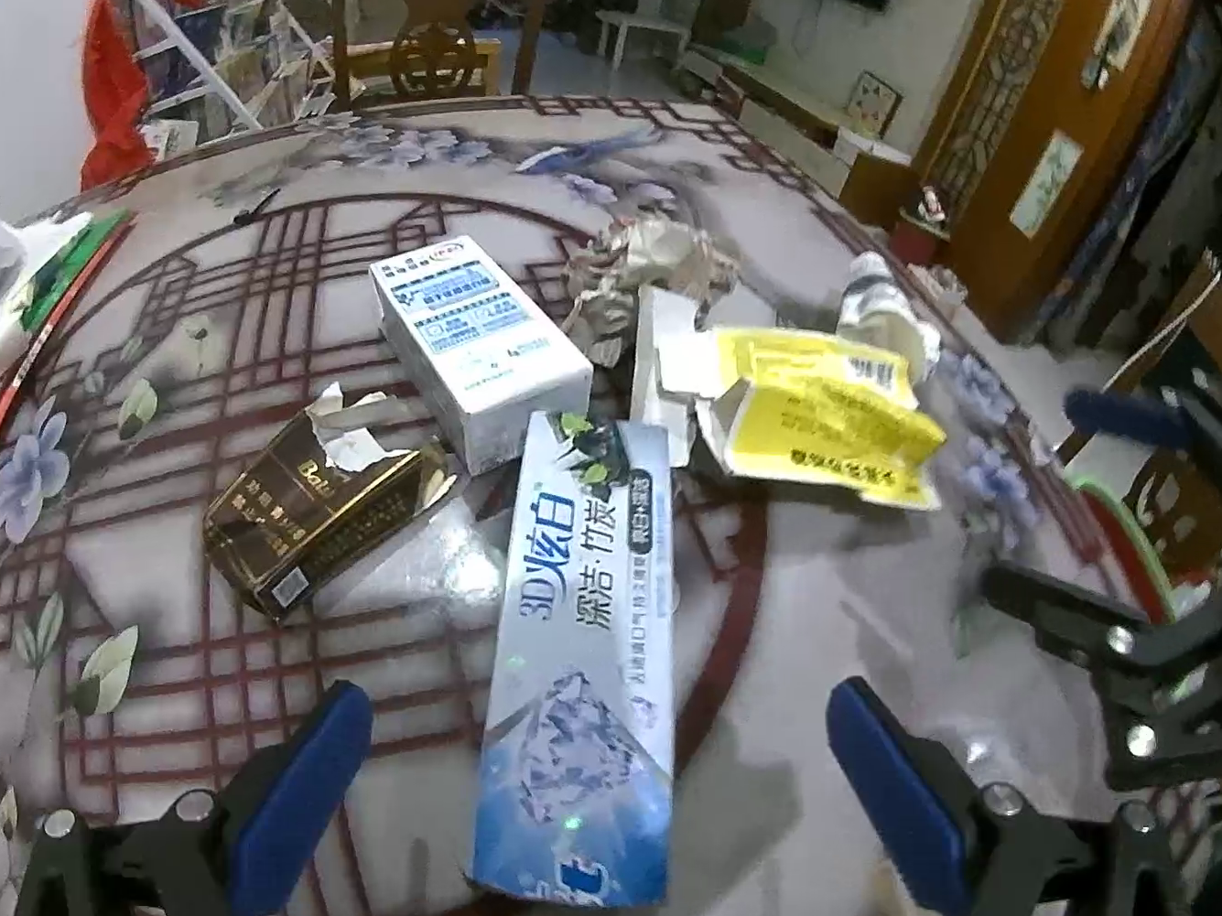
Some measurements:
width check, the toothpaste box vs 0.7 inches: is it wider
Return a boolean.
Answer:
True
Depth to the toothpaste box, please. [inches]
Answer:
5.5 inches.
